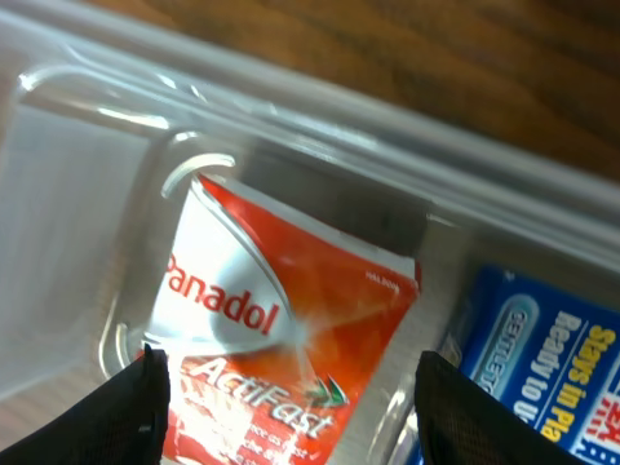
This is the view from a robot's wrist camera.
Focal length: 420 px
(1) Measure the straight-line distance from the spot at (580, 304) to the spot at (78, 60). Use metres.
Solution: 0.191 m
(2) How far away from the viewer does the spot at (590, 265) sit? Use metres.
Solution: 0.138 m
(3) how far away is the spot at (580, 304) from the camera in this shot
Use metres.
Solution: 0.111 m
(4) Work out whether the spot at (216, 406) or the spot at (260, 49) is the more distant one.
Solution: the spot at (260, 49)
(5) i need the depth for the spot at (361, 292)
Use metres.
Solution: 0.111 m
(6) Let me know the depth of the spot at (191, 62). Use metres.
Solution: 0.154 m
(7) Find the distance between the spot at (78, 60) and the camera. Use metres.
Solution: 0.161 m
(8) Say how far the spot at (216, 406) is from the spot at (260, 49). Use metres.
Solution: 0.119 m
